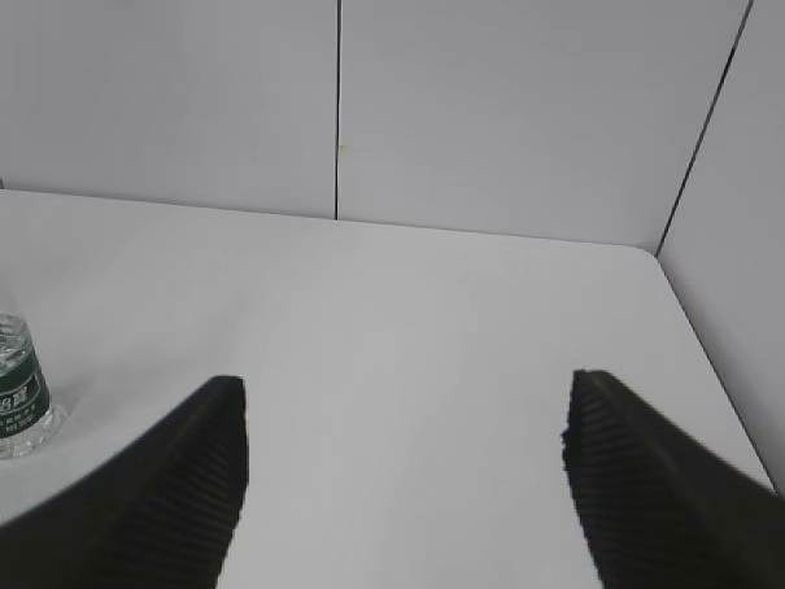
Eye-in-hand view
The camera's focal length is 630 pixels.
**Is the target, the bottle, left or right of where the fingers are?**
Left.

